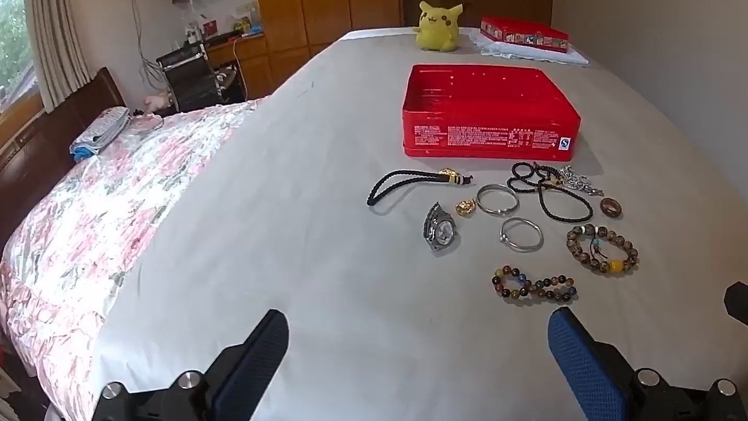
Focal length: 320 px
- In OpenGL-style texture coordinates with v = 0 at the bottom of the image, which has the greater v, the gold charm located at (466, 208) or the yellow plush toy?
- the yellow plush toy
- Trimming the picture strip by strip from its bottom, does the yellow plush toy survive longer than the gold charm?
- yes
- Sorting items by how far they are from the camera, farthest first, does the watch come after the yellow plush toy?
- yes
